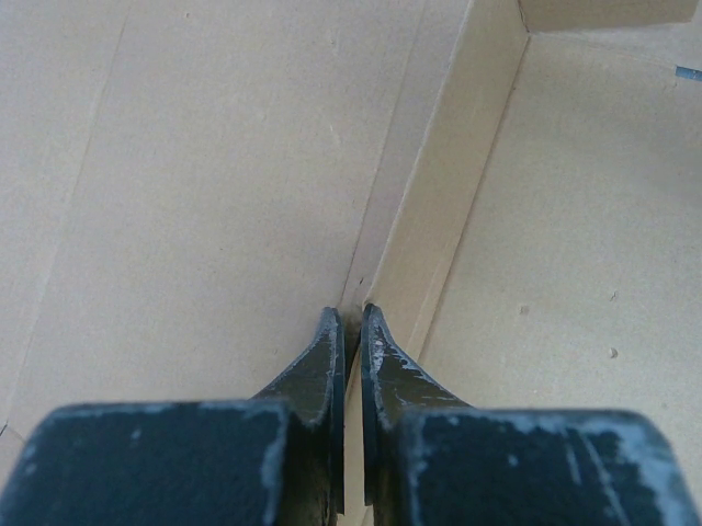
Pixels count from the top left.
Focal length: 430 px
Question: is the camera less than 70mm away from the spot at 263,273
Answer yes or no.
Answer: No.

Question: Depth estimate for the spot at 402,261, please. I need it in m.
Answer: 0.147m, roughly.

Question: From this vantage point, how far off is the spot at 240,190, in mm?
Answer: Approximately 156mm.

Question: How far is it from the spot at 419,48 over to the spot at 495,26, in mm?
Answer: I'd say 32mm.

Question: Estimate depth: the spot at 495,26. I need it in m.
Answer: 0.148m from the camera.

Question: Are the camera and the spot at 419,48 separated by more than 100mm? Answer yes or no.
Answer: Yes.

